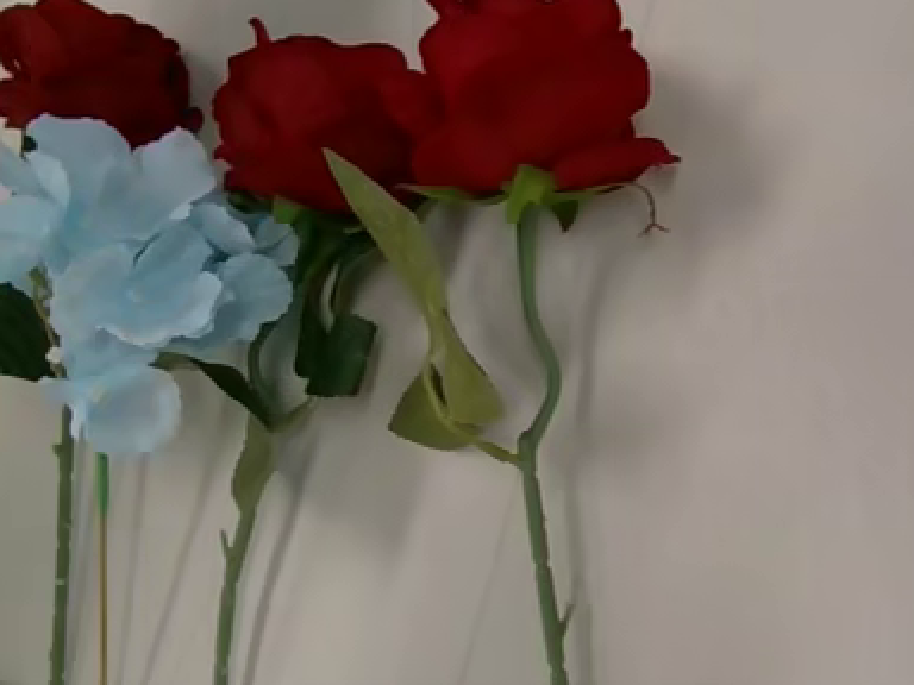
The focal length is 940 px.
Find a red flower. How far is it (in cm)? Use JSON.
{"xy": [503, 82], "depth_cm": 25.9}
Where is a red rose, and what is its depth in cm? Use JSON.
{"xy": [58, 55], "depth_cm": 37.9}
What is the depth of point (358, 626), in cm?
36.0
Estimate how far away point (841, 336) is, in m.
0.280
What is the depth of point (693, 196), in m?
0.306
